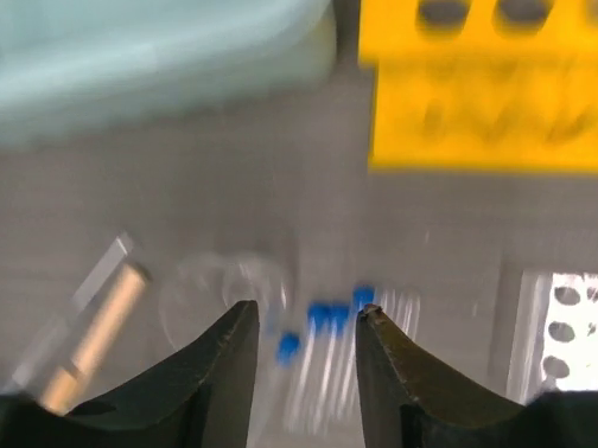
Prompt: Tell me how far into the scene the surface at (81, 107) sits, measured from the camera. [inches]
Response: The surface at (81, 107) sits about 10.9 in away.

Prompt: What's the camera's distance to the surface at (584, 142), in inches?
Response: 10.7 in, roughly.

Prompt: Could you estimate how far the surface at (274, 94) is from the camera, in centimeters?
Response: Maybe 32.9 cm.

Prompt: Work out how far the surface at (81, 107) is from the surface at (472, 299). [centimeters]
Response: It comes to 24.2 cm.

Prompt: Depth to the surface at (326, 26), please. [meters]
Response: 0.260 m, roughly.

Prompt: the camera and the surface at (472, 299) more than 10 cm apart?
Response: Yes.

